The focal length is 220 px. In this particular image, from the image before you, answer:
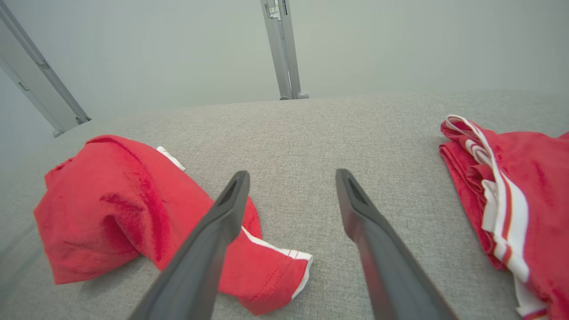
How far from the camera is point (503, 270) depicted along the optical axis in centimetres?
13.9

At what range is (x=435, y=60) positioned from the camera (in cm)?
58.2

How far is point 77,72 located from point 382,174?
1.20m

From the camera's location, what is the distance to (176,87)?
0.81 m

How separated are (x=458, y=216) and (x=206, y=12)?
0.76 m

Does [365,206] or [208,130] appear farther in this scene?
[208,130]

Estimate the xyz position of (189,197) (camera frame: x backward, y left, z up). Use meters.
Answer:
(-0.180, 0.078, -0.031)

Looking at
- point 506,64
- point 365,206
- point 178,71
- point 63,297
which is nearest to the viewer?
point 365,206

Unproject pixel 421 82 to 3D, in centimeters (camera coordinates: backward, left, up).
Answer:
(-62.5, -39.5, 22.4)

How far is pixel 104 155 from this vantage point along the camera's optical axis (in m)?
0.20

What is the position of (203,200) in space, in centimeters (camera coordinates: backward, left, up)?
(-18.2, 6.7, -3.4)

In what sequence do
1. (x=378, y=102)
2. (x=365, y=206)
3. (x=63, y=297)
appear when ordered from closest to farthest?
(x=365, y=206) → (x=63, y=297) → (x=378, y=102)

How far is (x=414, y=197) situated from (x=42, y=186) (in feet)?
1.67

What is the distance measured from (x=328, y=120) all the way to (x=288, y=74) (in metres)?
0.45

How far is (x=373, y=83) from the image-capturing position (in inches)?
26.01

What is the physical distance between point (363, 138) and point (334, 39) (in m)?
0.47

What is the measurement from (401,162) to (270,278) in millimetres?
172

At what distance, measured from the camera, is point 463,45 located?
54.5 cm

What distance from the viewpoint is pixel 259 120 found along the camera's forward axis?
35.3 centimetres

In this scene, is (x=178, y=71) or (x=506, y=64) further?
(x=178, y=71)

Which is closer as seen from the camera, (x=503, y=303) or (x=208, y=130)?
(x=503, y=303)

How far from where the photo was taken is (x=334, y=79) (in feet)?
2.24

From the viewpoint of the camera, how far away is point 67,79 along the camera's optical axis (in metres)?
0.89
